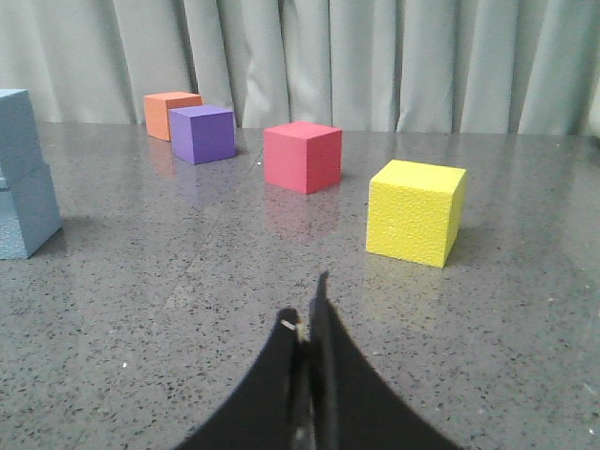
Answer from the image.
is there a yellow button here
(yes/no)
no

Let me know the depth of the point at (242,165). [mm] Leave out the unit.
578

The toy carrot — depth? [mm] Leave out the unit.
not in frame

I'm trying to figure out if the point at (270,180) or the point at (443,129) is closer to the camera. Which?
point at (270,180)

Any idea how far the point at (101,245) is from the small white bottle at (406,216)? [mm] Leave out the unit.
not in this picture

